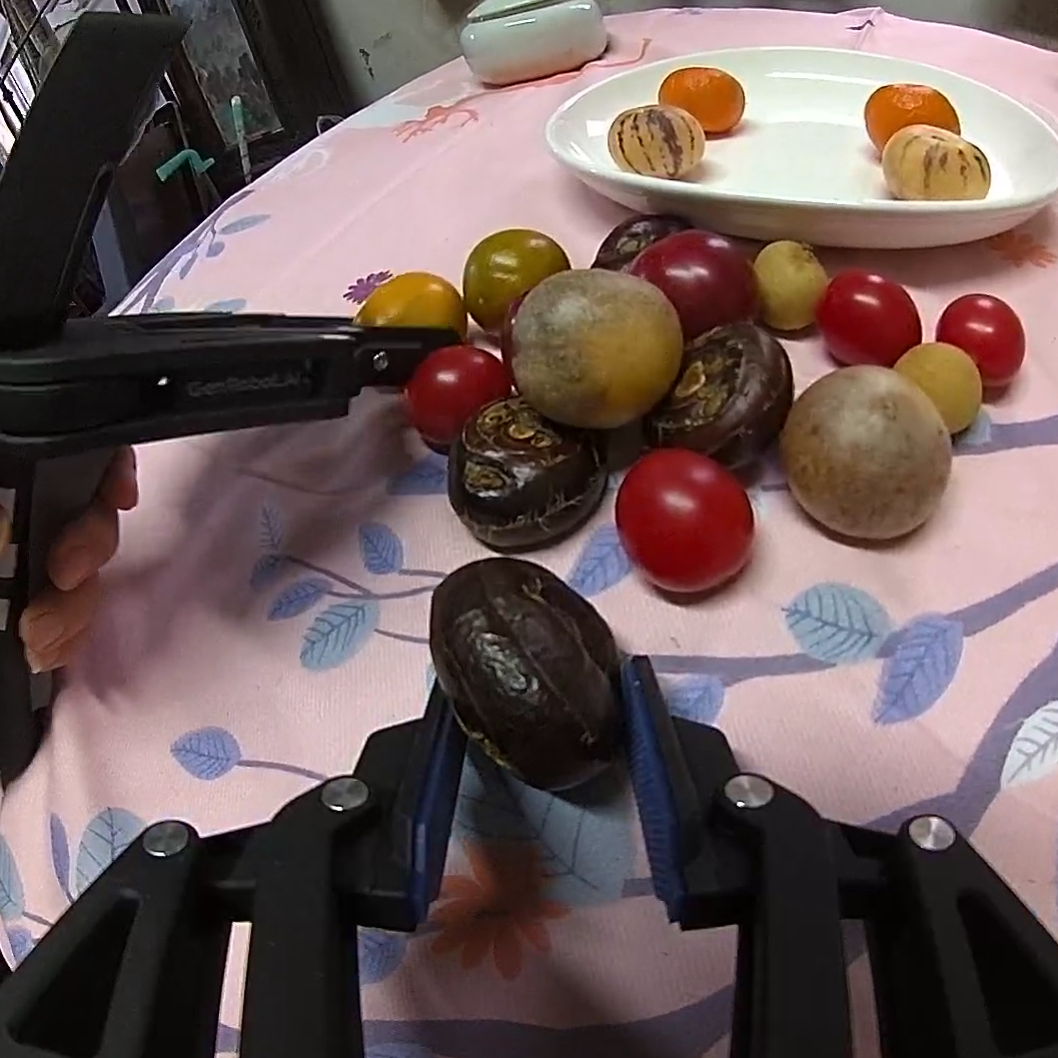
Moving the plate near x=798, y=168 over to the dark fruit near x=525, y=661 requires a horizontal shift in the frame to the left.
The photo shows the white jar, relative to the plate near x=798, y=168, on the left.
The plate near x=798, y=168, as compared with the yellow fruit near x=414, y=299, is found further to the right in the image.
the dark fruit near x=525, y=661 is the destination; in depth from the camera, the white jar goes closer
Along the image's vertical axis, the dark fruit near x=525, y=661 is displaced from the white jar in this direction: down.
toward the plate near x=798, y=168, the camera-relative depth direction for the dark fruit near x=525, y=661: farther
